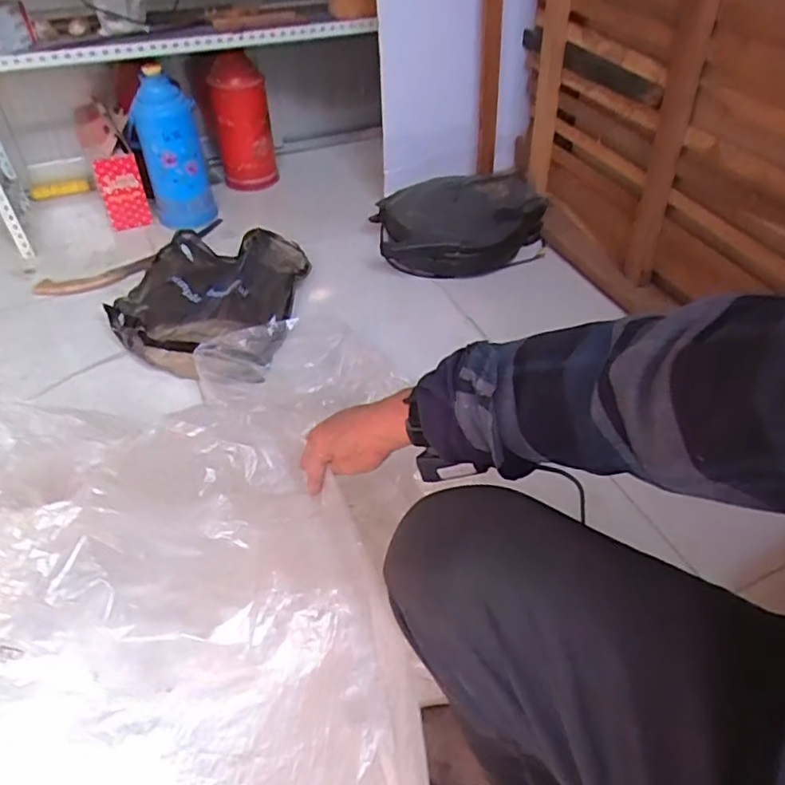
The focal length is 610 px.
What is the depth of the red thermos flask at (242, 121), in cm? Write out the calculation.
Edge pixels: (230, 51), (255, 190)
Actual size ≈ 36.4 cm
Size in the image = √((255 - 230)² + (190 - 51)²) = 141 px
Depth = focal length × actual size / size in the image = 610 × 36.4 / 141 = 157.5 cm
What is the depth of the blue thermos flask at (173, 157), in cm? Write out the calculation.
Edge pixels: (148, 64), (199, 231)
Actual size ≈ 41.5 cm
Size in the image = √((199 - 148)² + (231 - 64)²) = 175 px
Depth = focal length × actual size / size in the image = 610 × 41.5 / 175 = 144.7 cm
